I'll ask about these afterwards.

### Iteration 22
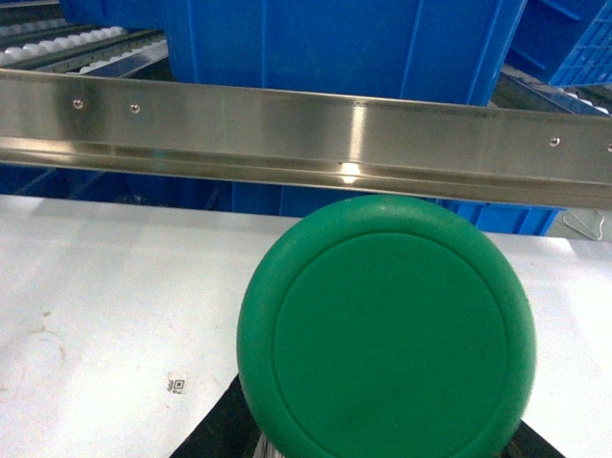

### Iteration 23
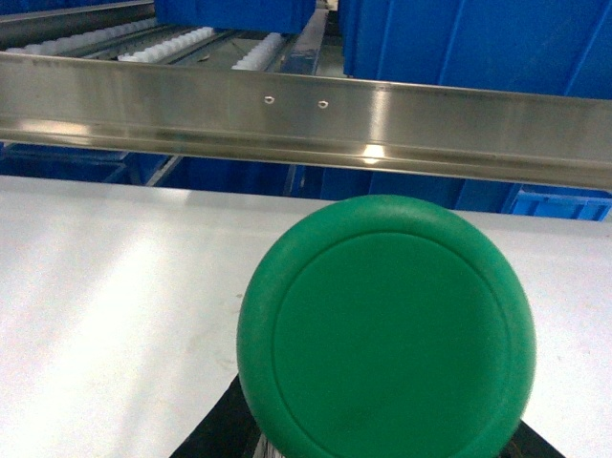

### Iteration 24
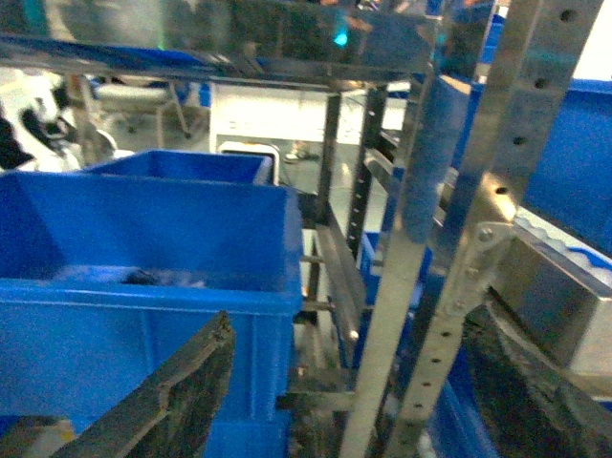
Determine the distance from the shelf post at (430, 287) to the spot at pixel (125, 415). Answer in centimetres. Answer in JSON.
{"result_cm": 41.3}
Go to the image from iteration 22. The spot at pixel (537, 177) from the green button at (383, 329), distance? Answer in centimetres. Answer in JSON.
{"result_cm": 39.8}
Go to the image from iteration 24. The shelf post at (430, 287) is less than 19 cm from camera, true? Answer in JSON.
{"result": false}
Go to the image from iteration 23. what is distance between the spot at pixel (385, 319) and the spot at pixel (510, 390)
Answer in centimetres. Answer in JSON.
{"result_cm": 2.3}
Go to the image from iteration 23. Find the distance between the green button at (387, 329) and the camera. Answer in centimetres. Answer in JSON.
{"result_cm": 6.3}
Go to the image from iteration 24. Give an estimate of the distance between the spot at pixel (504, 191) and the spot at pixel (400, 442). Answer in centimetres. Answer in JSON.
{"result_cm": 43.4}
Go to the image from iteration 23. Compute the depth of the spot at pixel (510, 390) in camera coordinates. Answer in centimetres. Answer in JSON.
{"result_cm": 6.2}
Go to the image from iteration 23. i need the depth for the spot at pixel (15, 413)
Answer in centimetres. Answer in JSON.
{"result_cm": 30.3}
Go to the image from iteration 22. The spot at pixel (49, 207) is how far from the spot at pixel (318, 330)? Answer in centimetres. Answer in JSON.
{"result_cm": 53.4}
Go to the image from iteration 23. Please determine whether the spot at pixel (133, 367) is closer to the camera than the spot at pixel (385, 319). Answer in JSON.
{"result": false}
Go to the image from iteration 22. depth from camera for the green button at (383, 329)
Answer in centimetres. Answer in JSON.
{"result_cm": 6.4}
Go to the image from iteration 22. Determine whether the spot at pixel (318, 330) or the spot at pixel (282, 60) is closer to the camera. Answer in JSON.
{"result": "spot at pixel (318, 330)"}
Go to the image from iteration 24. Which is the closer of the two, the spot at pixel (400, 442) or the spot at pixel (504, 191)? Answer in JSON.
{"result": "spot at pixel (504, 191)"}
